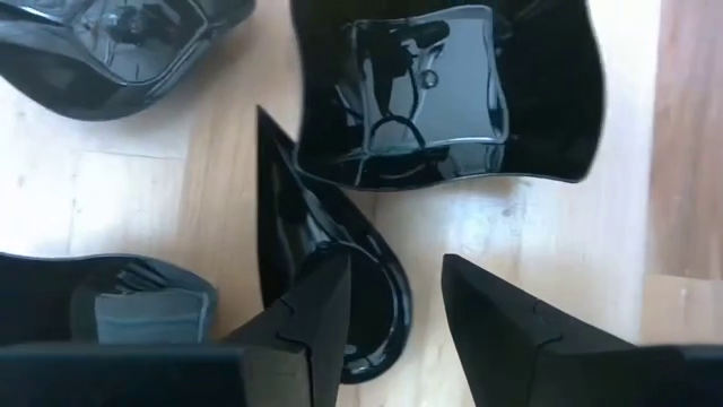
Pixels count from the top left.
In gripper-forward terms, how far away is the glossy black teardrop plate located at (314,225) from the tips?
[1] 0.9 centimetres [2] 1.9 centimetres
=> [2]
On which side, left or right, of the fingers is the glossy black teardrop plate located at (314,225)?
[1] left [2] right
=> [1]
